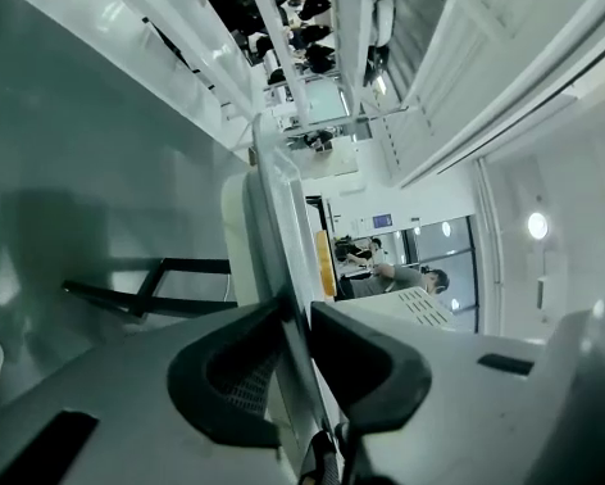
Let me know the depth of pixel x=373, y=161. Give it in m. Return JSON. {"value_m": 4.14}
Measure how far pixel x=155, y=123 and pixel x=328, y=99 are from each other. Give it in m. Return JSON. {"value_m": 4.95}
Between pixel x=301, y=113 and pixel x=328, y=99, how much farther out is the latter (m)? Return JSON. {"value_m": 3.07}
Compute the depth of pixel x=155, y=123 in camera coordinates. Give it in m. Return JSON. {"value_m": 0.72}
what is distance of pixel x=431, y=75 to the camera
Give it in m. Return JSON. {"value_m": 1.76}
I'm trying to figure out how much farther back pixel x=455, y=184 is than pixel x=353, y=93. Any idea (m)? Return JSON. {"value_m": 2.81}
